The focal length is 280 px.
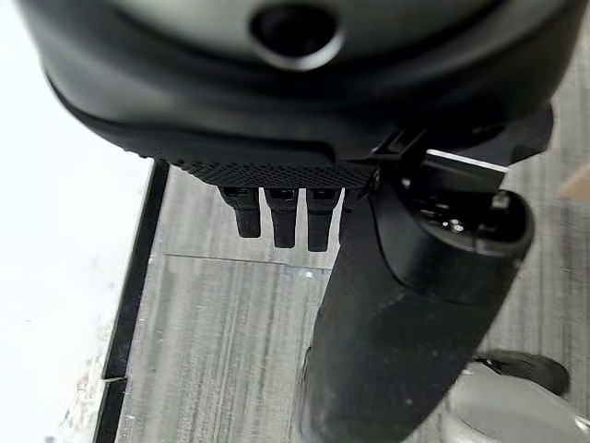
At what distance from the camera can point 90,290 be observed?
553 millimetres

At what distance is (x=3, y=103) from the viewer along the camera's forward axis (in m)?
0.412

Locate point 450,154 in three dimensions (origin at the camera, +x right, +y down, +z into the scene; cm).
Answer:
(3.4, -1.8, 6.7)

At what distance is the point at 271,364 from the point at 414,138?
567mm

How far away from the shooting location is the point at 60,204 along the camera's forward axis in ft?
1.623

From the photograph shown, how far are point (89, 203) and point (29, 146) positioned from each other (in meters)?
0.129

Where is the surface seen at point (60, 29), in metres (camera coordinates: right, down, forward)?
(-0.041, -0.034, 0.046)

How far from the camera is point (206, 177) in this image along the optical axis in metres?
0.090

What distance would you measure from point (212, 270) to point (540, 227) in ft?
2.061

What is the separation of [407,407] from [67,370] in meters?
0.675

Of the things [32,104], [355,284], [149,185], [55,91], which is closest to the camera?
[55,91]

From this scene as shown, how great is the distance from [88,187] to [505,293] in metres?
0.668

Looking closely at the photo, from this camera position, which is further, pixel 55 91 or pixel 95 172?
pixel 95 172

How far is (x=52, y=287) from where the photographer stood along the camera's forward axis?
0.490 m

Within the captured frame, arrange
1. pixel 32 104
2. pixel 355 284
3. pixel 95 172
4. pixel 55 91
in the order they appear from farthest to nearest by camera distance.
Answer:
pixel 95 172, pixel 32 104, pixel 355 284, pixel 55 91

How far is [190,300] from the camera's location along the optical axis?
0.607 m

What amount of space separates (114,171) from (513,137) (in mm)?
693

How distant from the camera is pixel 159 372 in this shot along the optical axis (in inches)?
23.30

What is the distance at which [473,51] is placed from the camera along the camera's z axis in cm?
4.7

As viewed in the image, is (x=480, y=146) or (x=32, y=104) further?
(x=32, y=104)

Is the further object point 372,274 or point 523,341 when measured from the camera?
point 523,341

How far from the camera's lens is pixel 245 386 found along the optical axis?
0.550 metres

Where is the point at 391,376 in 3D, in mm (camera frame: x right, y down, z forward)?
(26, 44, 86)
